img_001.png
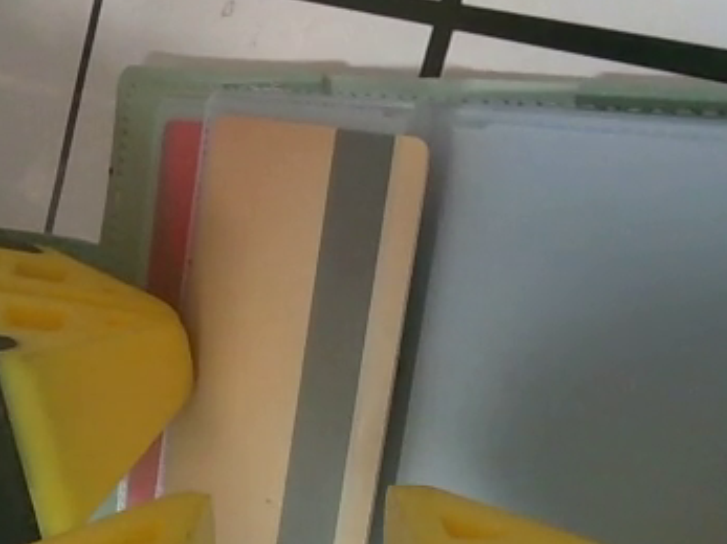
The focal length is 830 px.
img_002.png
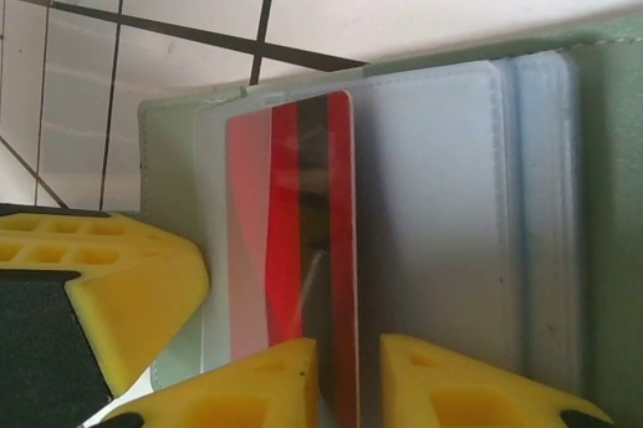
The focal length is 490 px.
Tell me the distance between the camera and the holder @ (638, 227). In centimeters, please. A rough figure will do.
~7 cm.
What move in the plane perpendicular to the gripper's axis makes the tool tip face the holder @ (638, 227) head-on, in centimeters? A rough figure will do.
4 cm to the right, then 3 cm up.
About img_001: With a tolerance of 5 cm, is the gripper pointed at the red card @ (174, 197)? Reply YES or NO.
YES.
